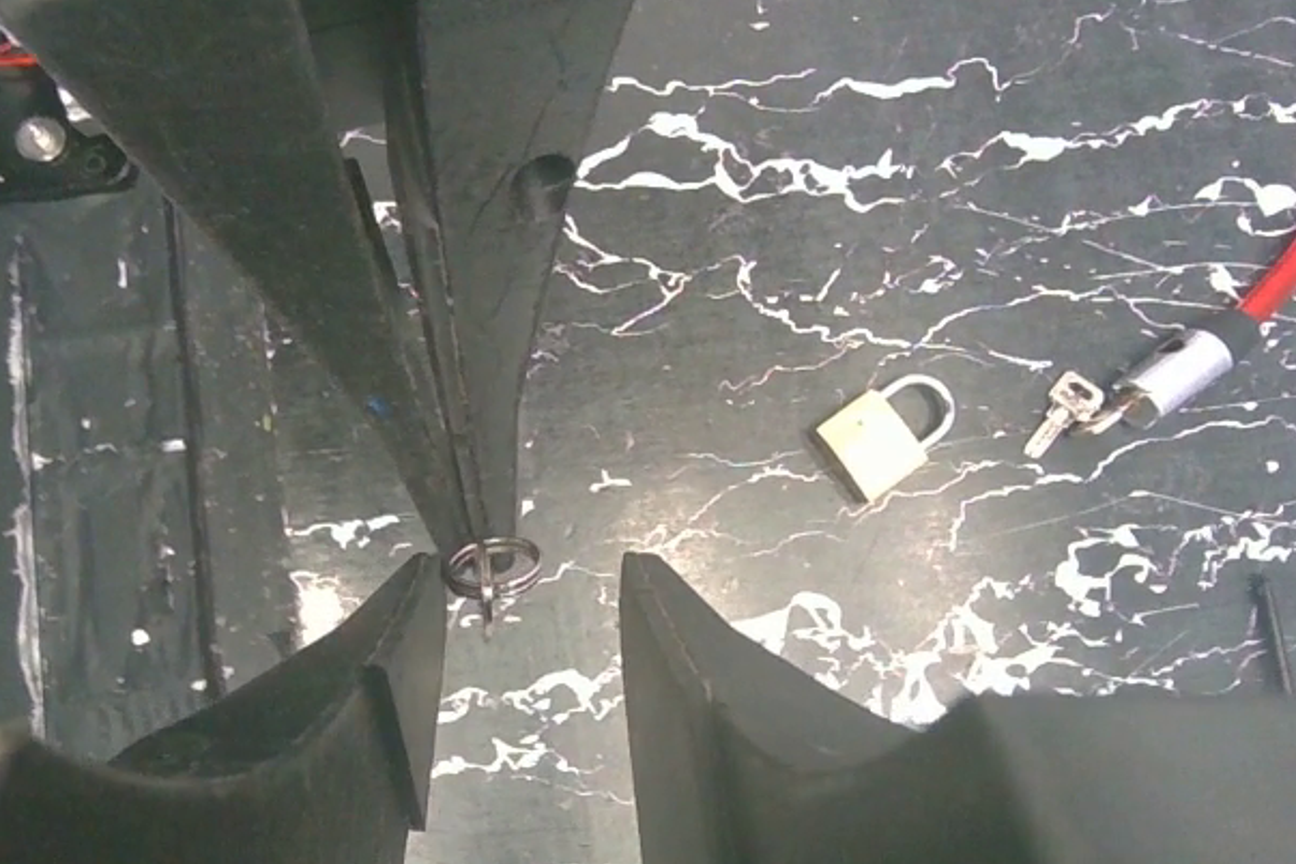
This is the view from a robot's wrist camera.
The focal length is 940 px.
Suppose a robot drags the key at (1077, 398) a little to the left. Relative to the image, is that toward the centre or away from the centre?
toward the centre

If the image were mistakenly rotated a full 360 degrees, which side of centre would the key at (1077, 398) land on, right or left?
right

